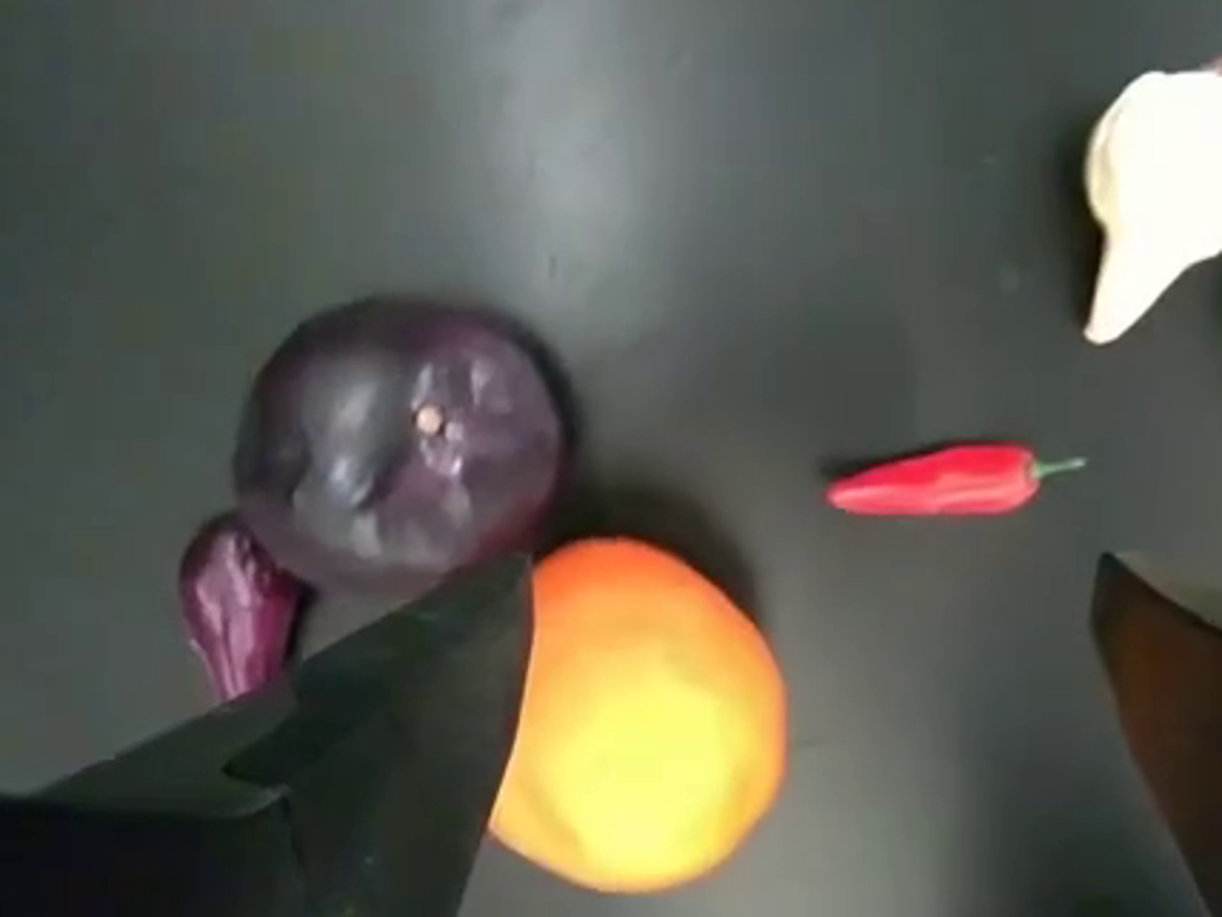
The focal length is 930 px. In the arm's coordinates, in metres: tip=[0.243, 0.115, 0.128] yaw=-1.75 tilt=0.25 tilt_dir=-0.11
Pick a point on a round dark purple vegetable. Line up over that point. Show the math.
Round dark purple vegetable: pixel (401, 452)
Spot straight below the gripper: (799, 458)
Offset right in the image ~ -0.082 m
Offset up in the image ~ 0.008 m
Image right, in the arm's axes = (cos(yaw), sin(yaw)) = (cos(-1.75), sin(-1.75)) = (-0.178, -0.984)
Image up, in the arm's axes = (-sin(yaw), cos(yaw)) = (0.984, -0.178)
Move = offset right * image right + offset up * image up = -0.082 * (-0.178, -0.984) + 0.008 * (0.984, -0.178) = (0.022, 0.079) m
New position = tip + move = (0.243, 0.115) + (0.022, 0.079) = (0.265, 0.194) m
Length of the move = sqrt(0.022**2 + 0.079**2) = 0.082 m
Already lined up (within 0.02 m)? 0.082 >= 0.02, so no
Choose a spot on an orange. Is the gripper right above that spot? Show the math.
Orange: pixel (638, 715)
Spot straight below the gripper: (799, 458)
Offset right in the image ~ -0.033 m
Offset up in the image ~ -0.043 m
Image right, in the arm's axes = (cos(yaw), sin(yaw)) = (cos(-1.75), sin(-1.75)) = (-0.178, -0.984)
Image up, in the arm's axes = (-sin(yaw), cos(yaw)) = (0.984, -0.178)
Move = offset right * image right + offset up * image up = -0.033 * (-0.178, -0.984) + (-0.043) * (0.984, -0.178) = (-0.036, 0.040) m
New position = tip + move = (0.243, 0.115) + (-0.036, 0.040) = (0.207, 0.155) m
Length of the move = sqrt((-0.036)**2 + 0.040**2) = 0.054 m
Lined up (within 0.02 m)? 0.054 >= 0.02, so no
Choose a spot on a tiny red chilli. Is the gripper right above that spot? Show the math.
Tiny red chilli: pixel (949, 478)
Spot straight below the gripper: (799, 458)
Offset right in the image ~ 0.037 m
Offset up in the image ~ -0.002 m
Image right, in the arm's axes = (cos(yaw), sin(yaw)) = (cos(-1.75), sin(-1.75)) = (-0.178, -0.984)
Image up, in the arm's axes = (-sin(yaw), cos(yaw)) = (0.984, -0.178)
Move = offset right * image right + offset up * image up = 0.037 * (-0.178, -0.984) + (-0.002) * (0.984, -0.178) = (-0.009, -0.036) m
New position = tip + move = (0.243, 0.115) + (-0.009, -0.036) = (0.234, 0.079) m
Length of the move = sqrt((-0.009)**2 + (-0.036)**2) = 0.037 m
Lined up (within 0.02 m)? 0.037 >= 0.02, so no
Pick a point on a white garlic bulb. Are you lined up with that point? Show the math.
White garlic bulb: pixel (1177, 181)
Spot straight below the gripper: (799, 458)
Offset right in the image ~ 0.082 m
Offset up in the image ~ 0.066 m
Image right, in the arm's axes = (cos(yaw), sin(yaw)) = (cos(-1.75), sin(-1.75)) = (-0.178, -0.984)
Image up, in the arm's axes = (-sin(yaw), cos(yaw)) = (0.984, -0.178)
Move = offset right * image right + offset up * image up = 0.082 * (-0.178, -0.984) + 0.066 * (0.984, -0.178) = (0.050, -0.092) m
New position = tip + move = (0.243, 0.115) + (0.050, -0.092) = (0.293, 0.023) m
Length of the move = sqrt(0.050**2 + (-0.092)**2) = 0.105 m
Lined up (within 0.02 m)? 0.105 >= 0.02, so no
